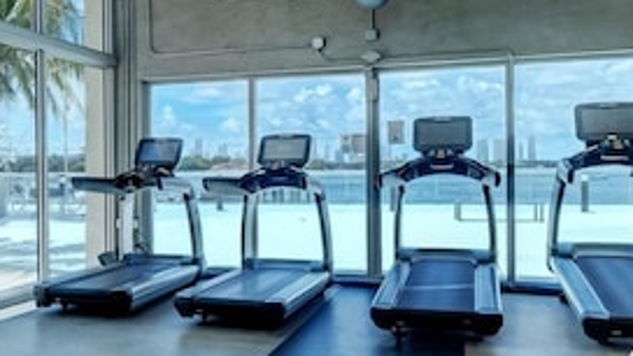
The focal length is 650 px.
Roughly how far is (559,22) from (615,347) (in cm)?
336

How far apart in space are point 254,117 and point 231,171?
721 mm

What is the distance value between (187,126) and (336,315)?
338 centimetres

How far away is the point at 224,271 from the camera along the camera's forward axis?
745 cm

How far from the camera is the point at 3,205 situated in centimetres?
609

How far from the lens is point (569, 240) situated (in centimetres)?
680

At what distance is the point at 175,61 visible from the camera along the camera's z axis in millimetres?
7602

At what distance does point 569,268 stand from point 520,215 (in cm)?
125

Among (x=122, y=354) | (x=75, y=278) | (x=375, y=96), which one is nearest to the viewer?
(x=122, y=354)

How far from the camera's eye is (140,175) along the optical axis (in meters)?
6.25

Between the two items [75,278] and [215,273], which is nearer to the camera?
[75,278]

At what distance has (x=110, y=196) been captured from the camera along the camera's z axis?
7.64 metres

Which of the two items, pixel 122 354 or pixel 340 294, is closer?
pixel 122 354

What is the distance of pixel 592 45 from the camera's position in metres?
6.66

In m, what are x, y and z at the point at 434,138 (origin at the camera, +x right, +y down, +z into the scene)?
(1.06, -0.36, 6.24)

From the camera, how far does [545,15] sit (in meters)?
6.74

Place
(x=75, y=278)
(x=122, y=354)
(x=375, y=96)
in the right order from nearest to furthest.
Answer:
(x=122, y=354) → (x=75, y=278) → (x=375, y=96)

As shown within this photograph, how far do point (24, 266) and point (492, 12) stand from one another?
5416 mm

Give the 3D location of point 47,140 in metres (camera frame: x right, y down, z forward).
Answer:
(-2.83, -0.39, 6.58)

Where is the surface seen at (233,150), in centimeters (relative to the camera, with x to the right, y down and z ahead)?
(-102, -33, 776)

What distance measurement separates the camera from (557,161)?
271 inches

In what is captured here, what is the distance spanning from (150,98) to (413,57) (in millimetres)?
3145

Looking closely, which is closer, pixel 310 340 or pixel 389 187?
pixel 310 340
